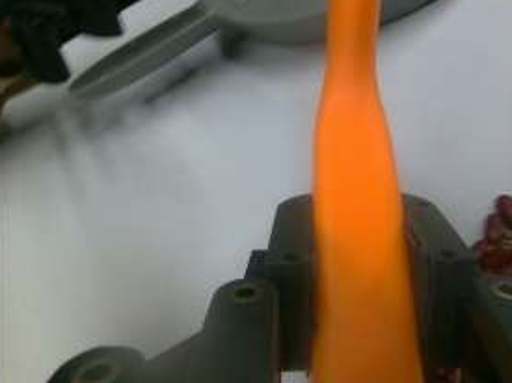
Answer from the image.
* **the handle at 177,32 length:** 0.100 m
